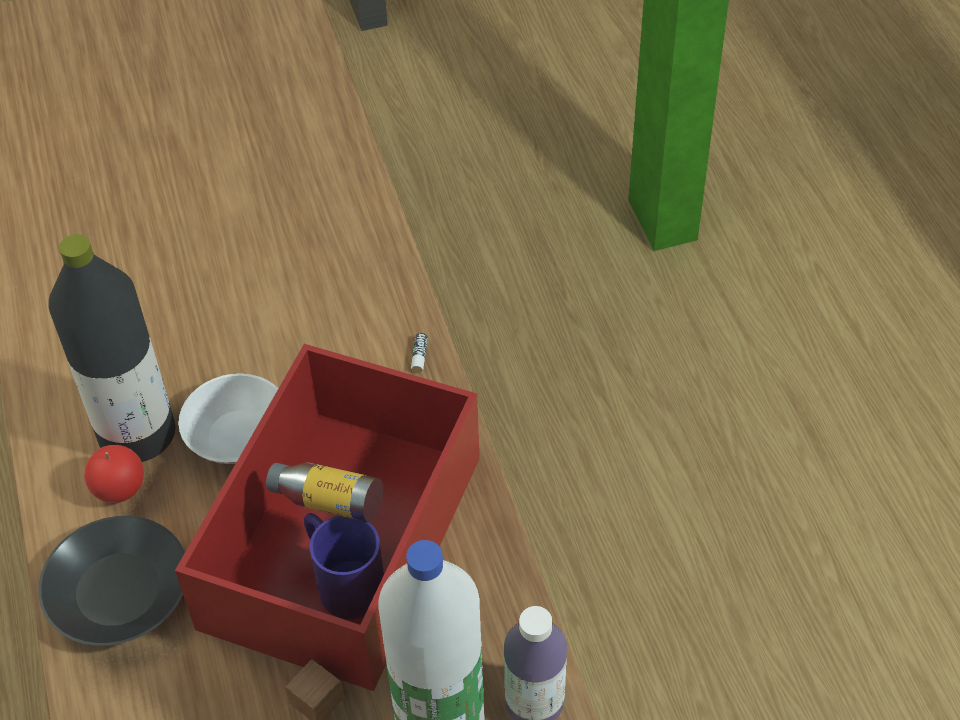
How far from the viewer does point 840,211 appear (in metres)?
2.991

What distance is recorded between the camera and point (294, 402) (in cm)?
168.5

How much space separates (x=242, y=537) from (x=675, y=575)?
1.040 m

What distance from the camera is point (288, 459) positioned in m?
1.715

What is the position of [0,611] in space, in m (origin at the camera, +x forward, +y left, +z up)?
(2.489, 0.765, -0.401)

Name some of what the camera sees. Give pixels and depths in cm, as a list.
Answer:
- bowl [224,415]: 177.1 cm
- plate [111,580]: 164.0 cm

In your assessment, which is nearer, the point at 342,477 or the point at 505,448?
the point at 342,477

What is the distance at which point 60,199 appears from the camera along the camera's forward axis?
1.994m

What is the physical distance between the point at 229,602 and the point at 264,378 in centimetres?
35.7

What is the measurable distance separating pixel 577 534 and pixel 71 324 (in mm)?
1195

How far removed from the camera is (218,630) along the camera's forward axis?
1585mm

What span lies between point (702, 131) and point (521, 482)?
2.264ft

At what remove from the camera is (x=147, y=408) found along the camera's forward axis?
5.511 ft

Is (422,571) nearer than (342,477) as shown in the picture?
Yes

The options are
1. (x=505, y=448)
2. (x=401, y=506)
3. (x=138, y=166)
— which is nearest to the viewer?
(x=401, y=506)

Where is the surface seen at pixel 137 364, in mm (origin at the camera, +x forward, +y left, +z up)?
(1625, 357, -5)

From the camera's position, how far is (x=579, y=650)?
7.956 ft

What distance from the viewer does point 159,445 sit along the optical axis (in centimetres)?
173.5
